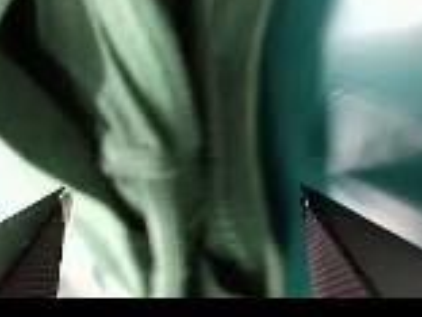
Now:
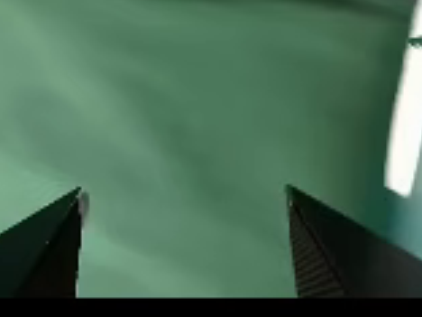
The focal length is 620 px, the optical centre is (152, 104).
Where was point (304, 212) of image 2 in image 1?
on the gripper
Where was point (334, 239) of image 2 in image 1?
on the gripper
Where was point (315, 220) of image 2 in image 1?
on the gripper
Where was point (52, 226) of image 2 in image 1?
on the gripper
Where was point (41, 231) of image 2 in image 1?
on the gripper
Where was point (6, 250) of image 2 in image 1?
on the gripper
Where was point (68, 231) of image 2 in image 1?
on the gripper
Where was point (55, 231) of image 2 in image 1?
on the gripper
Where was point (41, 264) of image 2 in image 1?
on the gripper
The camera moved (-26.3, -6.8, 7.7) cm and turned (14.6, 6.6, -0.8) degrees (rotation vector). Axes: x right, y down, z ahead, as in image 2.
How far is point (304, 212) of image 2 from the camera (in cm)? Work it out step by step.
In image 1: it moves with the camera, so can't triangulate
Depth ≈ 14.5 cm
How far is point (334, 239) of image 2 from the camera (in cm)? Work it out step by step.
In image 1: it moves with the camera, so can't triangulate
Depth ≈ 12.6 cm
